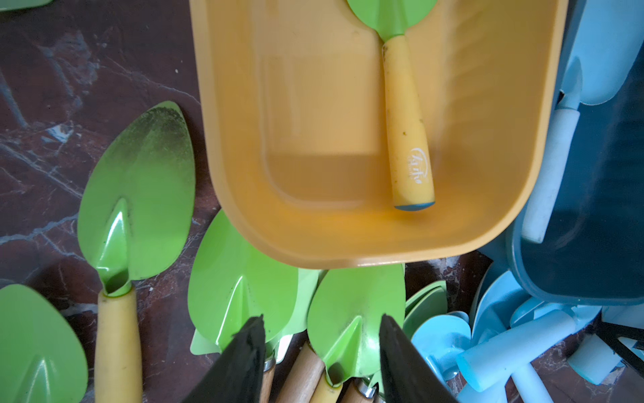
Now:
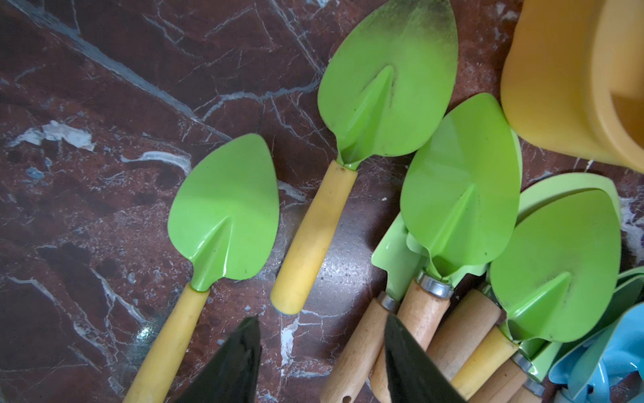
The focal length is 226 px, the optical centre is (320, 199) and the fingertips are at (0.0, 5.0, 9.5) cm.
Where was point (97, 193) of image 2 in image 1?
out of view
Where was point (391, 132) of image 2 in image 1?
[140, 257]
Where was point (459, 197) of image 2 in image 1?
[232, 290]
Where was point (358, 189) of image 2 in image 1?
[167, 288]
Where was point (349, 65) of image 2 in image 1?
[93, 200]
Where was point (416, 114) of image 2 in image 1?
[160, 236]
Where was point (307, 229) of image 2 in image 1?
[99, 358]
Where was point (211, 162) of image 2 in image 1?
out of view
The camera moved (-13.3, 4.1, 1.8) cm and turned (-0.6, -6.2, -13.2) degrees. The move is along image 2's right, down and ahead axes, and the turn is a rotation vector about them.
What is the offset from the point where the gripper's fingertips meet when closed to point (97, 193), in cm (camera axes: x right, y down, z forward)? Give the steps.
In image 1: out of view, so can't triangulate
Depth ≈ 15.8 cm
Right of the camera = (x - centre x) × depth / focal length = (97 - 320) × 15.8 / 226 = -15.6 cm
Down from the camera = (y - centre y) × depth / focal length = (193 - 199) × 15.8 / 226 = -0.4 cm
From the fingertips = (right, down, depth) - fingertips = (-15.6, -0.4, 15.8) - (0.0, 5.0, 9.5) = (-15.6, -5.4, 6.3) cm
Is that point where the fingertips would close? no
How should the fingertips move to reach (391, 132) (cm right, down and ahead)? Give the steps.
In image 1: (140, 257)
Lens distortion: small
Without the rotation = (140, 257) rotated by (0.6, 6.2, 13.2) degrees = (170, 214)
Shift in x = 170 - 391 = -221 px
Pixels from centre = 170 - 320 = -150 px
Depth = (focal length × move right - pixels from centre × move ahead) / shift = (226 × (-13.3) - (-150) × 1.8) / (-221) = (-3005.8 - (-270)) / (-221) = -2735.8 / (-221) = 12.4 cm
Right of the camera ≈ 3.9 cm
Down from the camera ≈ -3.5 cm
From the fingertips = (right, down, depth) - fingertips = (3.9, -3.5, 12.4) - (0.0, 5.0, 9.5) = (3.9, -8.5, 2.9) cm
Is that point where the fingertips would close? no
